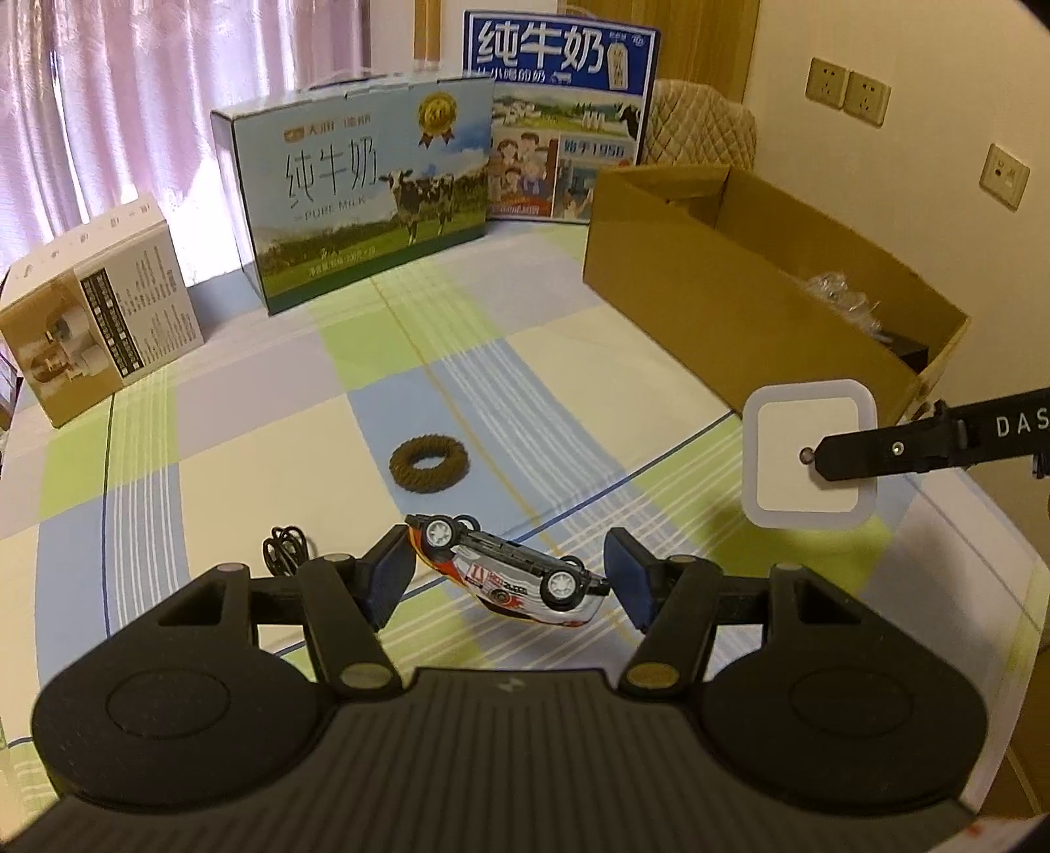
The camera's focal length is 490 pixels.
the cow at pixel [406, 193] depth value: 17.9 inches
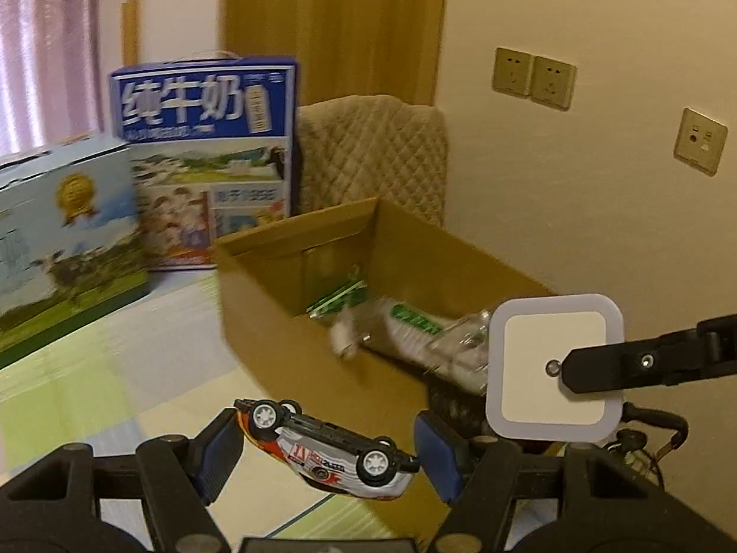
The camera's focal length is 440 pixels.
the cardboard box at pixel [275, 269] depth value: 18.3 inches
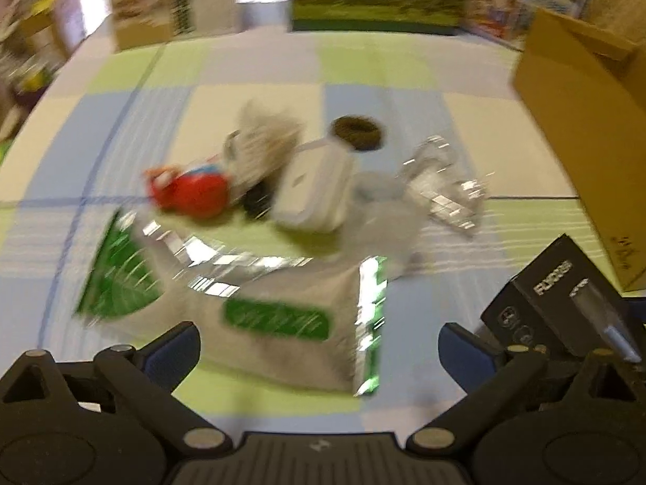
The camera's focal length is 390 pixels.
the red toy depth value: 10.8 inches
